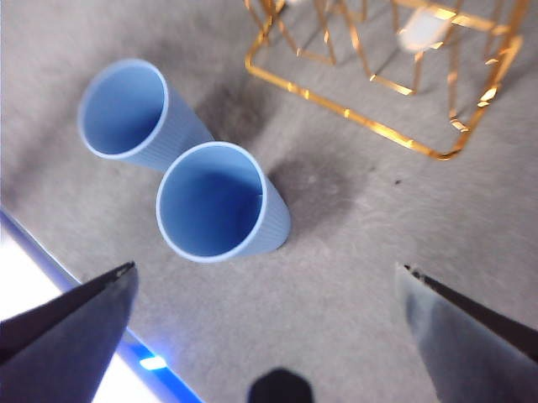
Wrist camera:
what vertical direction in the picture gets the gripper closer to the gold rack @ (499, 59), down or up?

Up

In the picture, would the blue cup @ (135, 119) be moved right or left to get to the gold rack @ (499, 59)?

Right

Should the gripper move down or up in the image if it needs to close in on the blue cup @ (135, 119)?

Up

